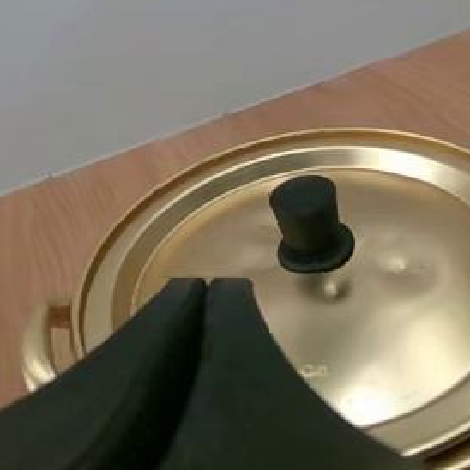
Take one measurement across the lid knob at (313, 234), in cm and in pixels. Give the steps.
Actual size ≈ 3.2 cm
Opposite edges: (305, 175), (319, 271)
Size in pixels = √((319 - 305)² + (271 - 175)²) = 97 px
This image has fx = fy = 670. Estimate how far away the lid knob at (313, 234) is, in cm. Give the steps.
Depth = focal length × actual size / size in pixels = 670 × 3.2 / 97 = 22.1 cm
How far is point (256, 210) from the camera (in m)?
0.262
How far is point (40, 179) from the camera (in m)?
0.486
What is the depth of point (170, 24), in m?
0.474
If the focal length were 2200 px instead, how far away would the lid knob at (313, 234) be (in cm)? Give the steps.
Depth = focal length × actual size / size in pixels = 2200 × 3.2 / 97 = 72.6 cm
